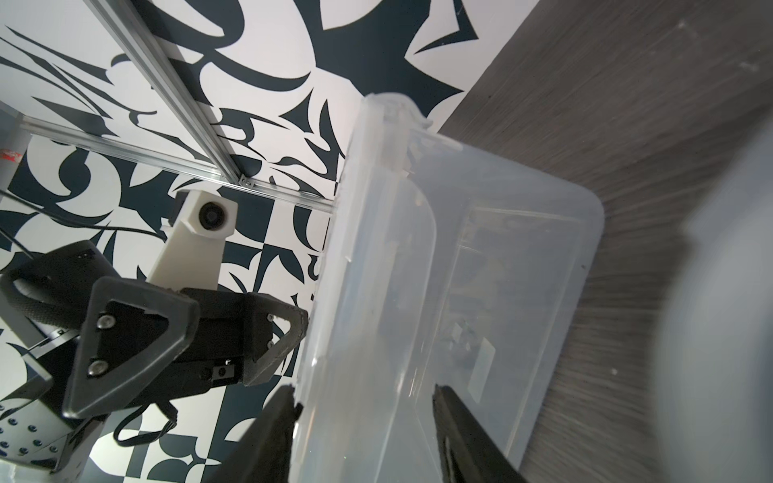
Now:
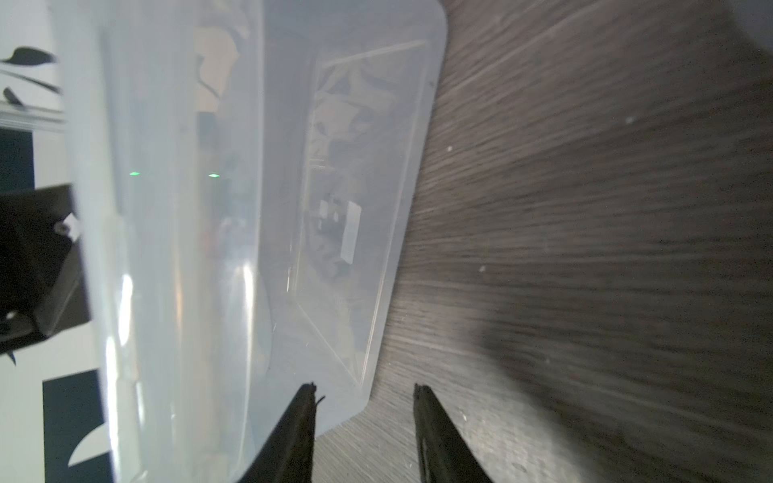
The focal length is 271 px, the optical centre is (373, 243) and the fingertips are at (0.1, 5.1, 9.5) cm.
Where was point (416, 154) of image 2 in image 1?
[562, 326]
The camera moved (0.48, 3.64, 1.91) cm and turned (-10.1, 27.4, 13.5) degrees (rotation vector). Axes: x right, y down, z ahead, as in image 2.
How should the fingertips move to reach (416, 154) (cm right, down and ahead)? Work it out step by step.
Same point in image 1: (562, 326)
Lens distortion: small, but non-square pixels can throw off triangulation
Depth ≈ 12.4 cm
Right of the camera ≈ 2.0 cm
Down from the camera ≈ -3.8 cm
From the fingertips = (right, down, depth) - fingertips = (2.0, -3.8, 12.4) - (0.1, 5.1, 9.5) = (1.9, -8.9, 2.9) cm
Between the fingers? no
